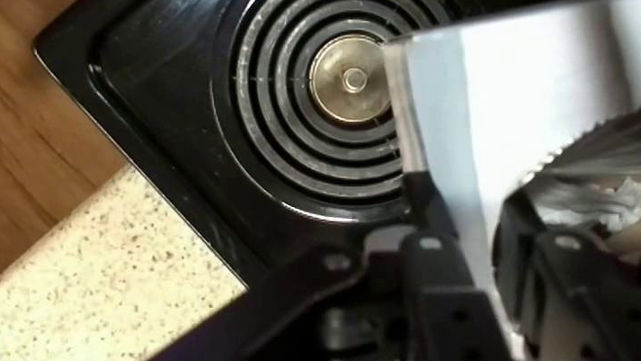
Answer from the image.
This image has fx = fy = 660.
How far does pixel 568,258 lie from the point of view of this shot? Tell me briefly.
Close to 12 cm.
Estimate how far from the lens pixel 171,248 is. Tell me briefly.
Depth: 49 cm.
whether pixel 228,62 is farther from the viewer than pixel 600,113
(yes/no)
Yes
Let me know the depth of pixel 403,51. Tell me briefly.
Roughly 17 cm from the viewpoint.
I want to know how far pixel 192,193 is from pixel 386,209. Tell me briefly.
Best guess: 13 cm.
